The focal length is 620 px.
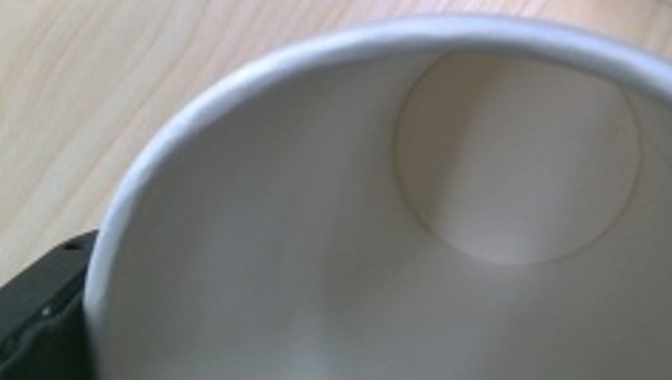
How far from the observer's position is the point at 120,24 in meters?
0.225

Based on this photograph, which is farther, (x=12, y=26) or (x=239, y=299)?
(x=12, y=26)

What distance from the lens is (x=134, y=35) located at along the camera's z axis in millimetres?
223

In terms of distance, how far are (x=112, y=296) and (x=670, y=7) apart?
0.196 meters

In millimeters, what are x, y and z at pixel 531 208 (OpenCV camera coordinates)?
(46, 4, 142)

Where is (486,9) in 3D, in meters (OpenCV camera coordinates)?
(0.050, -0.060, 0.204)

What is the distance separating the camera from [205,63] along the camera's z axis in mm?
217

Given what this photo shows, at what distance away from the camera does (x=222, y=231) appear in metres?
0.085

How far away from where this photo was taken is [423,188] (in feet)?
0.492

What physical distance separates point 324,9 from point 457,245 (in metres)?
0.104

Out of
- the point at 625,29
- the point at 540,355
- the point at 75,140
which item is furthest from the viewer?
the point at 75,140

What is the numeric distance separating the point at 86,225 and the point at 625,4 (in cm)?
19.4

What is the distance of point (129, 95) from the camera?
220mm

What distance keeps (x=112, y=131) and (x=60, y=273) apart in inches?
6.11

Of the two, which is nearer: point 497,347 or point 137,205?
point 137,205

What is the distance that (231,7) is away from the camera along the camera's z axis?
21.9 centimetres

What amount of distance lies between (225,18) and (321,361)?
0.496ft

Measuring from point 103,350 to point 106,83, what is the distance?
0.168 metres

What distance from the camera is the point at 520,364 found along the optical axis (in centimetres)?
11.2

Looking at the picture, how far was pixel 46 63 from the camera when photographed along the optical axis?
227 mm

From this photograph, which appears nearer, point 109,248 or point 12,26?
point 109,248

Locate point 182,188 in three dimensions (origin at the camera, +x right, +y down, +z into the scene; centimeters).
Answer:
(-1.7, 0.0, 7.2)

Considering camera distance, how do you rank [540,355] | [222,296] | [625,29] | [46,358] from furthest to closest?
[625,29] > [540,355] > [222,296] > [46,358]
